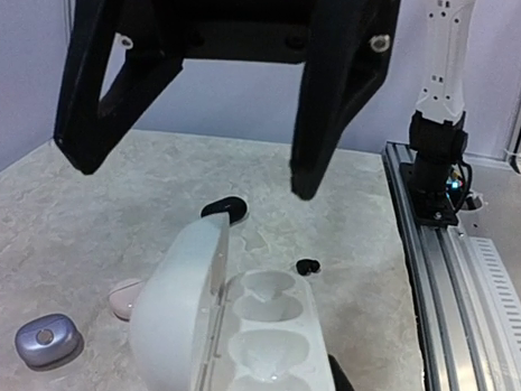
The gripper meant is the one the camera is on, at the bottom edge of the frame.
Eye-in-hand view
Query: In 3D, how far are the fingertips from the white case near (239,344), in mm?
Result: 27 mm.
